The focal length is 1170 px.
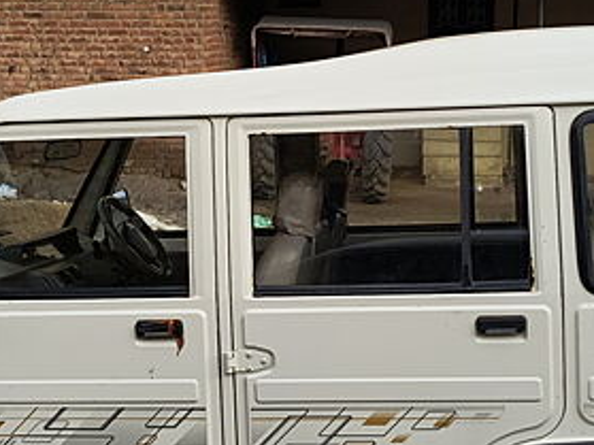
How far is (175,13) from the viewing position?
13.0 m

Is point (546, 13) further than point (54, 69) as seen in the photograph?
Yes

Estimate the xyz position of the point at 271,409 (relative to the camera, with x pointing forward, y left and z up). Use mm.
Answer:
(3305, 71, -527)

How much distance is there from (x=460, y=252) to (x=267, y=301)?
567 millimetres

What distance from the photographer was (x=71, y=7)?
13135 millimetres

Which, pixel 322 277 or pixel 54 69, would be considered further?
pixel 54 69

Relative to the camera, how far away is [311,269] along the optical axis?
3414 millimetres

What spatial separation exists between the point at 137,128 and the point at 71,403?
808mm

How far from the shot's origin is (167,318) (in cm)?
332

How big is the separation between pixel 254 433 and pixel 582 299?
0.99 metres

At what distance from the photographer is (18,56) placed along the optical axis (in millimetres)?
13324

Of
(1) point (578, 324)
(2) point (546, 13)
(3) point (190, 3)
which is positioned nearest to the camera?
(1) point (578, 324)

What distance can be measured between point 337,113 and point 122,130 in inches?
24.8

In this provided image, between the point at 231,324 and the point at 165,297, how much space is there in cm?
21

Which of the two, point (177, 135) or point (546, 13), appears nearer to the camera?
point (177, 135)

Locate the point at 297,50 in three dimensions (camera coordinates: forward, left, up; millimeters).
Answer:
(14966, -2, 2197)

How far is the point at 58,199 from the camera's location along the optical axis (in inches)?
152

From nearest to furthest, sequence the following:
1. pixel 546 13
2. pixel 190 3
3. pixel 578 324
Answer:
pixel 578 324
pixel 190 3
pixel 546 13

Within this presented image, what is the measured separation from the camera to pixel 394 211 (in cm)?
351

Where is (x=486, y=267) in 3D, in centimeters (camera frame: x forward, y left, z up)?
(328, -53, -13)

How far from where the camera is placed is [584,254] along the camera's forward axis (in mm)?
3187

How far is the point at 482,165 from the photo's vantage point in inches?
130

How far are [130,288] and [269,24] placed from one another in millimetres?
10582
